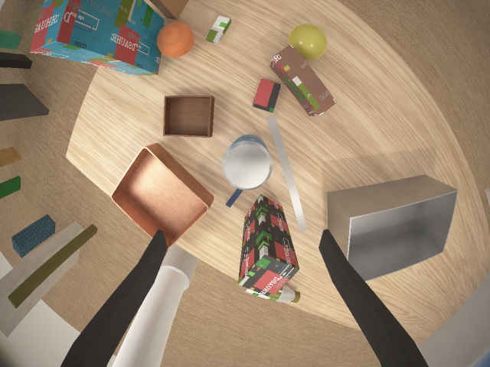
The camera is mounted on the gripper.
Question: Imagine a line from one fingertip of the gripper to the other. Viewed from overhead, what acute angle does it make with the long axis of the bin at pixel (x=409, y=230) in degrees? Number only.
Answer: 10

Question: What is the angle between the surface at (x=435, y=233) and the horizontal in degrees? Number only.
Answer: 90

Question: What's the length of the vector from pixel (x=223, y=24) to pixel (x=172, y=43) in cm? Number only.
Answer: 9.8

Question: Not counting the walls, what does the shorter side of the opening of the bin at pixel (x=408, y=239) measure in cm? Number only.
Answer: 14.8

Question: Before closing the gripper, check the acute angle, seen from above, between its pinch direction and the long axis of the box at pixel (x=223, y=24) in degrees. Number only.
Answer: 64

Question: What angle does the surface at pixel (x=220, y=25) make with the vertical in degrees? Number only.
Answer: 89

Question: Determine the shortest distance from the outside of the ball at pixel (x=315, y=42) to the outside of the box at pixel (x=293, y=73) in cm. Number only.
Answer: 0.6

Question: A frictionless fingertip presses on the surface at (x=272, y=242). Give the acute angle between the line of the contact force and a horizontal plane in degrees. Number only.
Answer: 0

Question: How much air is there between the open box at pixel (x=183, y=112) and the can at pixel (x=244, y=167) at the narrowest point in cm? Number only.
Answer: 4.1

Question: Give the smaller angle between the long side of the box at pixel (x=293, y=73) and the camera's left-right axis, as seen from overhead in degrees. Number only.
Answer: 51

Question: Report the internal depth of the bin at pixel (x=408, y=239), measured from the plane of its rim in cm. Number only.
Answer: 11.3

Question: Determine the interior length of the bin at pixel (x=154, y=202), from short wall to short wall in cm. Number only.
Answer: 16.0

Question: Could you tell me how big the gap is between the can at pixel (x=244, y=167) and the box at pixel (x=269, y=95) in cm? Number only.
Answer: 4.8

